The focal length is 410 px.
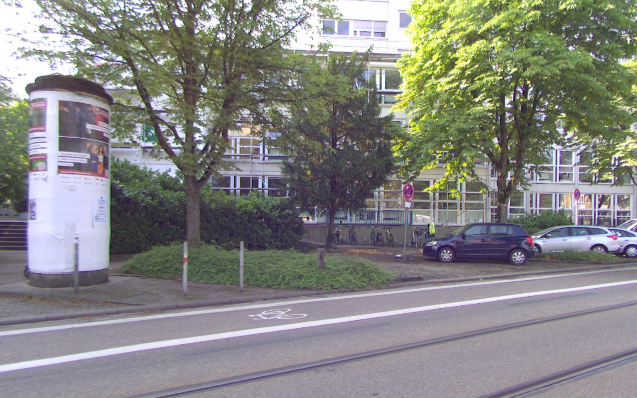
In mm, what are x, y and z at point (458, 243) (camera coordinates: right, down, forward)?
(5433, 1670, 16024)

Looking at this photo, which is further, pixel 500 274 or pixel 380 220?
pixel 380 220

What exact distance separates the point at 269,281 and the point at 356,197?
12.5 m

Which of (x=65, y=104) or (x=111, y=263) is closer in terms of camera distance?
(x=111, y=263)

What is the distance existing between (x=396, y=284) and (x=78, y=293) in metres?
6.83

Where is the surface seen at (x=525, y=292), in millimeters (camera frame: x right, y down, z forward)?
(4288, 1863, 8547)

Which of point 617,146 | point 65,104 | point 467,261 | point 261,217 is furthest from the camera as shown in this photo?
point 617,146

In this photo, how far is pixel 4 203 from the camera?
11.9 meters

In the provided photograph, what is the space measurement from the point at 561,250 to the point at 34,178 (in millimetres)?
19606

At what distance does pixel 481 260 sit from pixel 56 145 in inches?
592

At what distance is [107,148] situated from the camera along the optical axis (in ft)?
28.7

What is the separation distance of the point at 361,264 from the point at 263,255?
250cm

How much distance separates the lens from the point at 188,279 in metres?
9.28

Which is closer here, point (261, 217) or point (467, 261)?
point (467, 261)

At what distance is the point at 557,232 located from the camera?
19496mm

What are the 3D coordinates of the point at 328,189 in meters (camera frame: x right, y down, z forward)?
(0.41, -0.38, 17.47)

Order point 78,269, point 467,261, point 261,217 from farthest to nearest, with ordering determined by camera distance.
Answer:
1. point 261,217
2. point 467,261
3. point 78,269

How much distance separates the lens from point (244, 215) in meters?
15.8

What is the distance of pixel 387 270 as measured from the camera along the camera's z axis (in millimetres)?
10356

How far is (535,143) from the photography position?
18192mm

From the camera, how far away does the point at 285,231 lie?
55.1 ft

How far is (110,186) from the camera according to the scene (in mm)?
8694

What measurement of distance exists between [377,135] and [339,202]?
13.5ft
